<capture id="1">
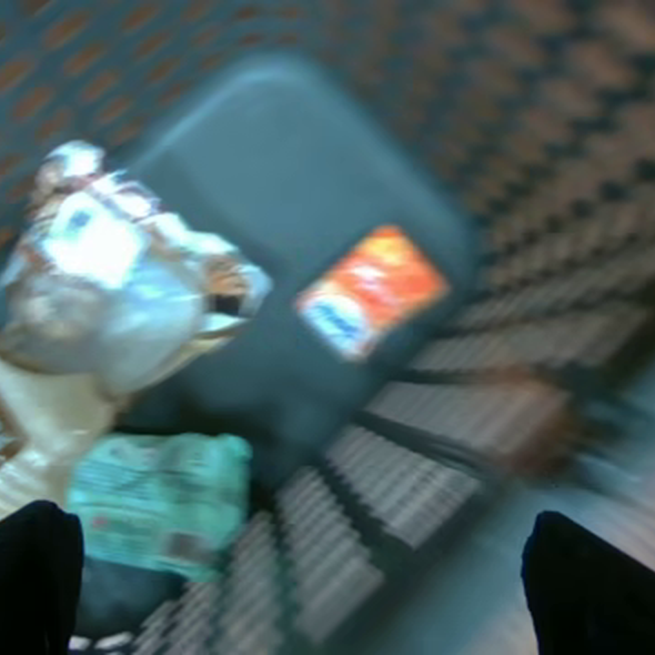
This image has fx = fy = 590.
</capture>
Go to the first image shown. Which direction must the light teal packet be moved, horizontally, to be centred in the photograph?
right
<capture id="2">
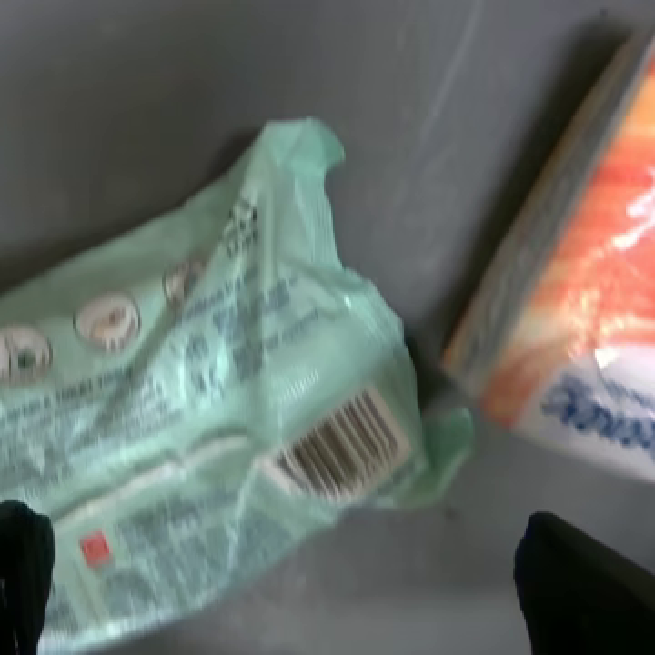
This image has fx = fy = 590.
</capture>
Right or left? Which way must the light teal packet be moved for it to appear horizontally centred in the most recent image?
right
